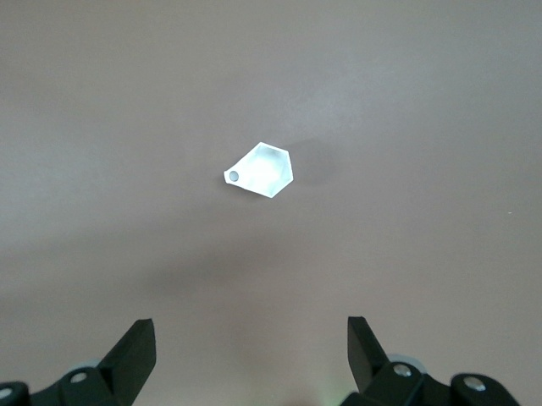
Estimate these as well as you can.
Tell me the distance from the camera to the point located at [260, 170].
Approximately 23.8 inches
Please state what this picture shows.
The picture shows a small, pale, angular object with a round hole near one end on a plain greyish surface, with two black gripper fingers at the bottom edge.
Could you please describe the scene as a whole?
A plain, greyish surface with soft shadows and faint reflections fills most of the view. A single whitish, flat-sided object with a small round hole near its pointed end lies above the centre of the image. Two black gripper fingers fitted with metallic screws extend into view from the lower left and lower right.
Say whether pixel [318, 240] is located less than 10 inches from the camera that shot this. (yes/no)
No
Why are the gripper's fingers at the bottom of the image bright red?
They are black, not red.
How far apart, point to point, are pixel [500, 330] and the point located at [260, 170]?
Approximately 23.1 inches
